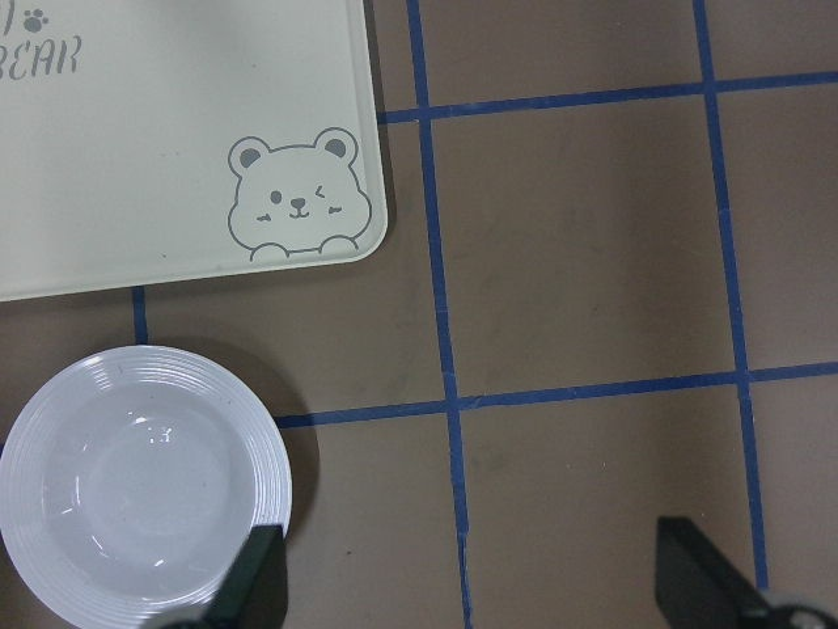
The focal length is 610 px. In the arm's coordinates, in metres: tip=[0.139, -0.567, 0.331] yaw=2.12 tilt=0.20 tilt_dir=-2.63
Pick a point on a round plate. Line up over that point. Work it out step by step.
Round plate: pixel (144, 461)
Going straight down, the gripper lands at: (436, 423)
Error right in the image ~ -0.233 m
Error up in the image ~ -0.026 m
Image right, in the arm's axes = (cos(yaw), sin(yaw)) = (cos(2.12), sin(2.12)) = (-0.522, 0.853)
Image up, in the arm's axes = (-sin(yaw), cos(yaw)) = (-0.853, -0.522)
Move = error right * image right + error up * image up = -0.233 * (-0.522, 0.853) + (-0.026) * (-0.853, -0.522) = (0.144, -0.185) m
New position = tip + move = (0.139, -0.567) + (0.144, -0.185) = (0.283, -0.752) m
Length of the move = sqrt(0.144**2 + (-0.185)**2) = 0.234 m
Lined up to begin with (within 0.02 m)? 0.234 >= 0.02, so no
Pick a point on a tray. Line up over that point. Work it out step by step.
Tray: pixel (187, 138)
Going straight down, the gripper lands at: (436, 423)
Error right in the image ~ -0.197 m
Error up in the image ~ 0.233 m
Image right, in the arm's axes = (cos(yaw), sin(yaw)) = (cos(2.12), sin(2.12)) = (-0.522, 0.853)
Image up, in the arm's axes = (-sin(yaw), cos(yaw)) = (-0.853, -0.522)
Move = error right * image right + error up * image up = -0.197 * (-0.522, 0.853) + 0.233 * (-0.853, -0.522) = (-0.096, -0.290) m
New position = tip + move = (0.139, -0.567) + (-0.096, -0.290) = (0.043, -0.857) m
Length of the move = sqrt((-0.096)**2 + (-0.290)**2) = 0.305 m
Lined up to begin with (within 0.02 m)? 0.305 >= 0.02, so no
